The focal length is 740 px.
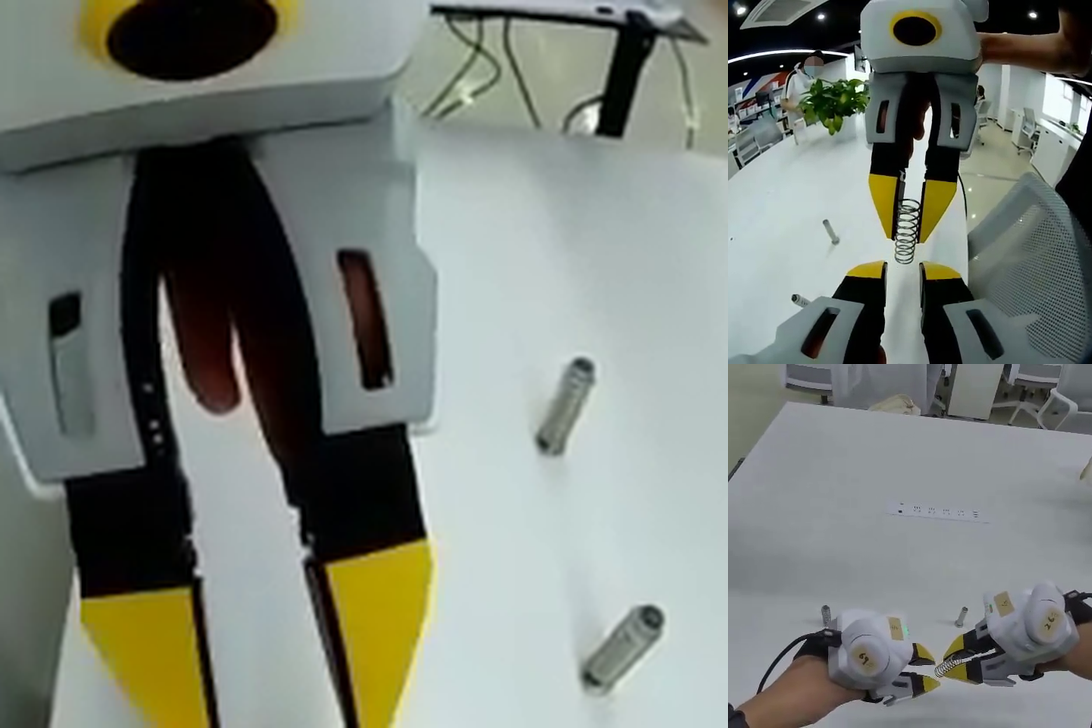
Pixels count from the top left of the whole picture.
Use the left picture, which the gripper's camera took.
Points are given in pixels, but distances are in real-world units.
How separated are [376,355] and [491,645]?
0.199 metres

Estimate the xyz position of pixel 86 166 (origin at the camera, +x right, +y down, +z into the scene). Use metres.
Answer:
(-0.049, -0.037, 0.125)

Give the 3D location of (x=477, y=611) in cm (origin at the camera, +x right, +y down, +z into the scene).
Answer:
(5.0, 10.4, 30.3)

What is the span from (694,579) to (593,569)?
5.5 cm

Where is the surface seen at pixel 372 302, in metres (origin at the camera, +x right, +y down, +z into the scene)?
(0.002, -0.012, 0.139)

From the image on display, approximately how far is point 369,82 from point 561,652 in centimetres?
25.5

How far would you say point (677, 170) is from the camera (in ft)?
2.041

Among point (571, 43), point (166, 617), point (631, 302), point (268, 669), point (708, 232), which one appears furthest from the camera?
point (571, 43)

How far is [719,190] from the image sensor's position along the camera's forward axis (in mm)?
610

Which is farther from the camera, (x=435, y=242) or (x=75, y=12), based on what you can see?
(x=435, y=242)

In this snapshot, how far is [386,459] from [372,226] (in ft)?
0.143

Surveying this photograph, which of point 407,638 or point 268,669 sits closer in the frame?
point 407,638

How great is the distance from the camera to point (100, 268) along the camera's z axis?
12.7cm

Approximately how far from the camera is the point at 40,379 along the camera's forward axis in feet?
0.406

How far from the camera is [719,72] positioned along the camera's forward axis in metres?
3.286

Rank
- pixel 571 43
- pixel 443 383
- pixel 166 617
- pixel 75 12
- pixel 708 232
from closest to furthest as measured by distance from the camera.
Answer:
pixel 75 12
pixel 166 617
pixel 443 383
pixel 708 232
pixel 571 43

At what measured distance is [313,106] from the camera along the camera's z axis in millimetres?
123

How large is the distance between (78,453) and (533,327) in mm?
352

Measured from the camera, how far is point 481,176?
563mm

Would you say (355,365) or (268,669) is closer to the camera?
(355,365)

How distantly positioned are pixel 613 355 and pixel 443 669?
0.749ft

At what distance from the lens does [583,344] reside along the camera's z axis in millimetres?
431

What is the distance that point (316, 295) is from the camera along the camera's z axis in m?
0.136
